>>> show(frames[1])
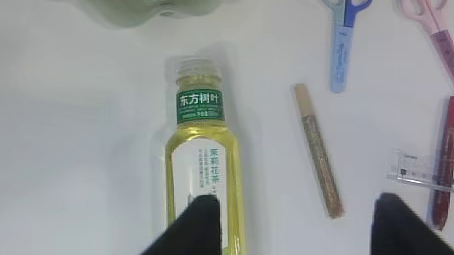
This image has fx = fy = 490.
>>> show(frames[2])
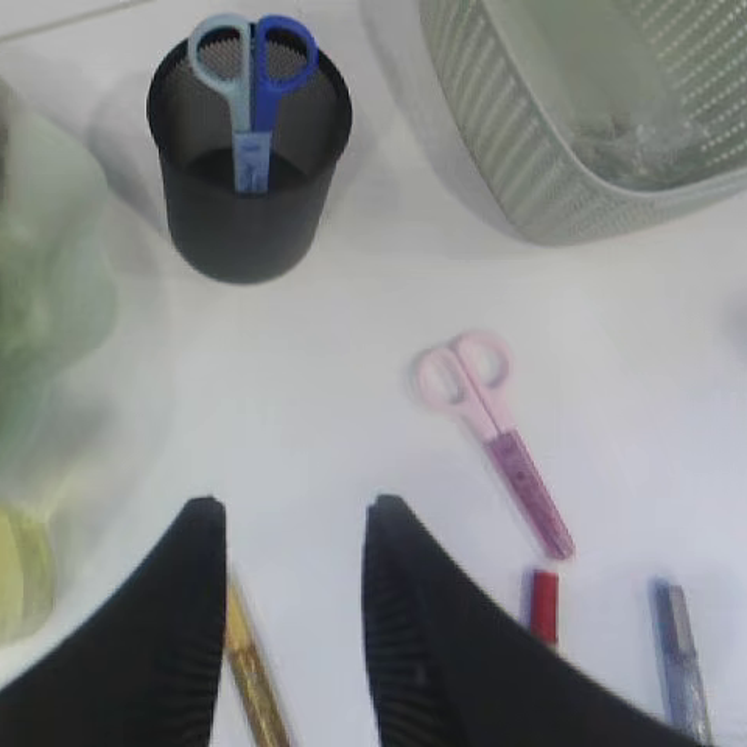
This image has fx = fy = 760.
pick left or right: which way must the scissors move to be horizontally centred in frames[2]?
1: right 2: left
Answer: 1: right
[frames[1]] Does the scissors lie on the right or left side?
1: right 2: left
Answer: 1: right
